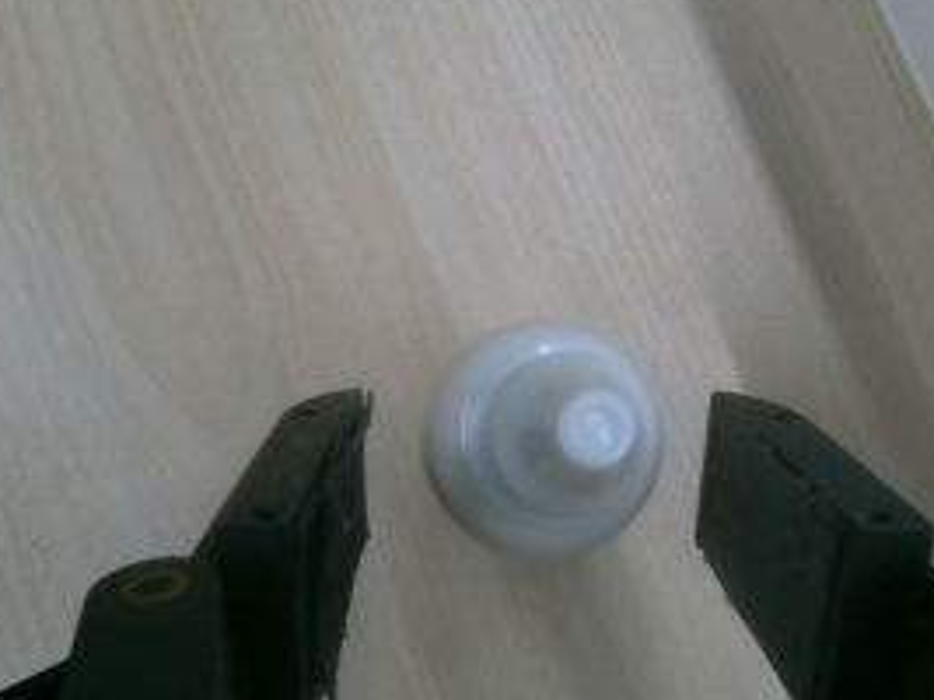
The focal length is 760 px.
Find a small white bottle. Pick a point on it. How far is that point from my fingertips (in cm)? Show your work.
Where the fingertips would meet: pixel (523, 453), depth: about 11.2 cm
Small white bottle: pixel (547, 435), depth: about 12.9 cm
Forward = object depth - fingertip depth = 12.9 - 11.2 = 1.7 cm
Right of the fingertips: about 0.5 cm
Down from the fingertips: about -0.2 cm
Straight-line distance = sqrt(forward^2 + right^2 + down^2) = sqrt(1.7^2 + 0.5^2 + (-0.2)^2) = 1.8 cm
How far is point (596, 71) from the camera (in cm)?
14.7
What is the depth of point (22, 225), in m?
0.143
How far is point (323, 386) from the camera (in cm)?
14.3
